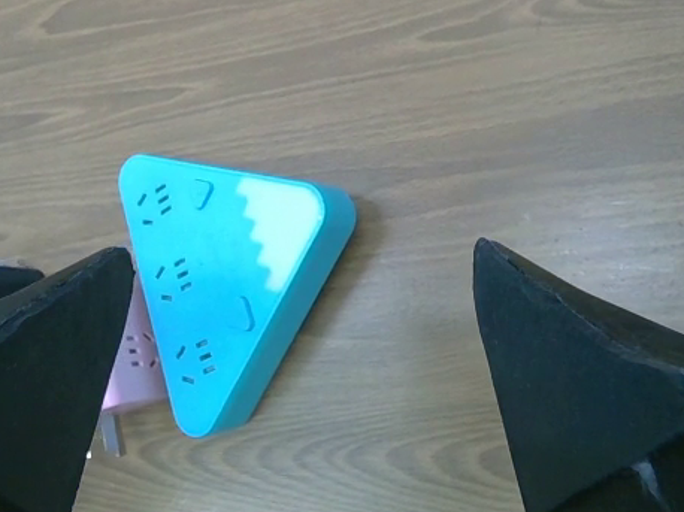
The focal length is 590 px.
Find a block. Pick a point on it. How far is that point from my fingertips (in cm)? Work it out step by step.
Where the fingertips would meet: pixel (300, 256), depth ≈ 14.9 cm
Block: pixel (221, 282), depth ≈ 28.1 cm
Ahead = object depth − fingertip depth = 28.1 − 14.9 = 13.2 cm
Right of the fingertips ≈ -4.2 cm
Down from the fingertips ≈ 3.0 cm
Straight-line distance = √(ahead² + right² + down²) = √(13.2² + (-4.2)² + 3.0²) = 14.2 cm
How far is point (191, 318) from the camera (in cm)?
28.6
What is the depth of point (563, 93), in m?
0.287
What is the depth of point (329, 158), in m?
0.320
